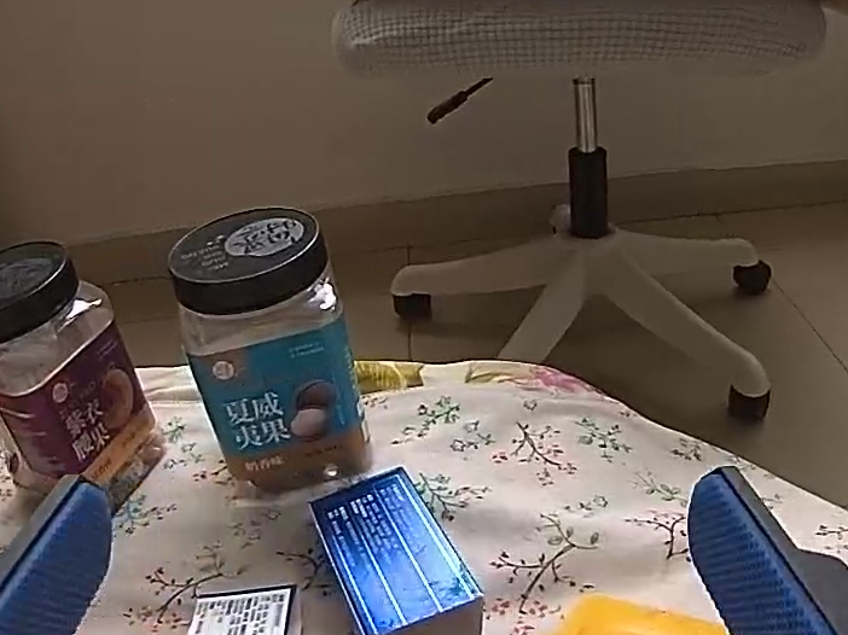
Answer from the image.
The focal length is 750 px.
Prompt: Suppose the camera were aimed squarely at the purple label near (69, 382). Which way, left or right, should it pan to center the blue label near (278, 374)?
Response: right

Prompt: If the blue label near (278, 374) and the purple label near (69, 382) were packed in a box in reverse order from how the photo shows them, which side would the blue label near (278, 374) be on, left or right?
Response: left

